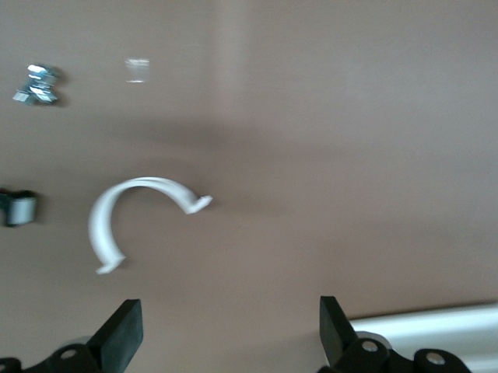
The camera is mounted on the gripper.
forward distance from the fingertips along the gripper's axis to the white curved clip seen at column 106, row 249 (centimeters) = 27.9
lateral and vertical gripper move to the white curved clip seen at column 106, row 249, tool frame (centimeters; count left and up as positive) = 20.7, -5.1
